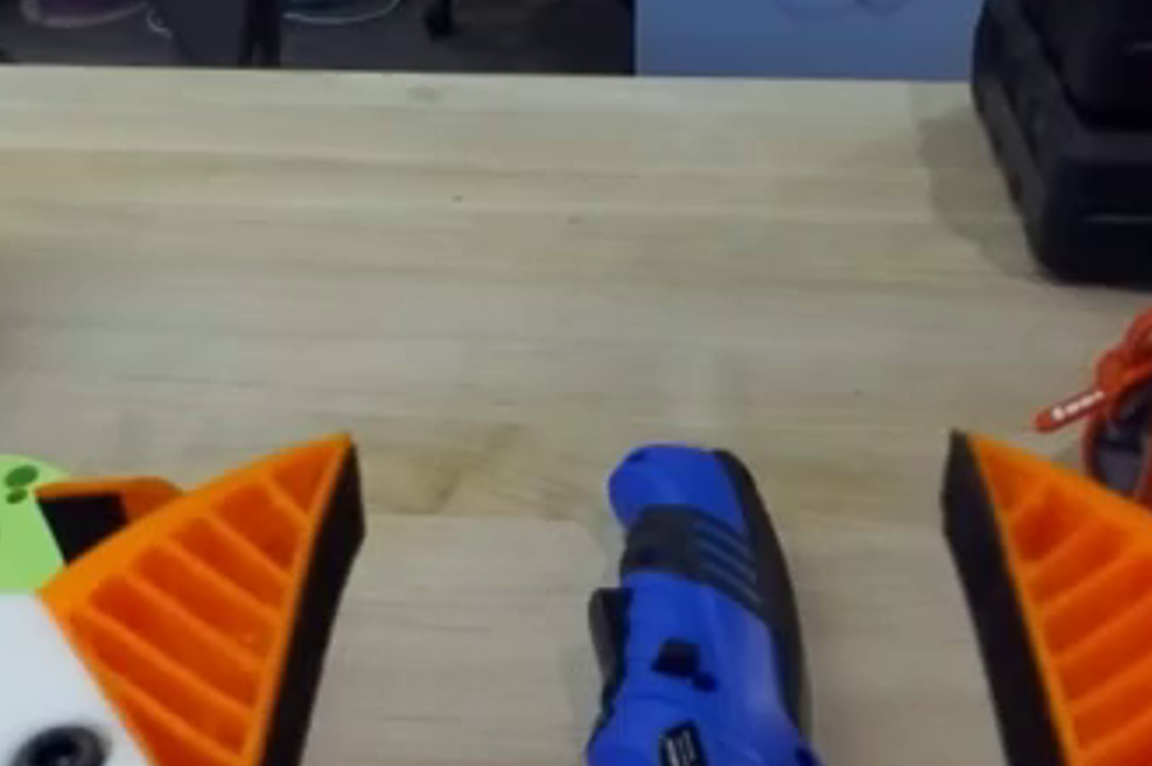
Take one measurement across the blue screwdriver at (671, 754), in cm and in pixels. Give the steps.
True span ≈ 5.3 cm
Endpoints: (586, 757), (814, 751)
Span in the image = √((814 - 586)² + (757 - 751)²) = 228 px
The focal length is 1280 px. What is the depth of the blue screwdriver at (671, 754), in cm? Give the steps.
Distance from the camera = focal length × true span / span in the image = 1280 × 5.3 / 228 = 29.8 cm
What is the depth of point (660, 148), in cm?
58.4
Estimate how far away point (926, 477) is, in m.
0.417
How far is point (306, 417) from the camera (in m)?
0.442
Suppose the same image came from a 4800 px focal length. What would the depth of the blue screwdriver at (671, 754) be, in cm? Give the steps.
Distance from the camera = focal length × true span / span in the image = 4800 × 5.3 / 228 = 111.6 cm
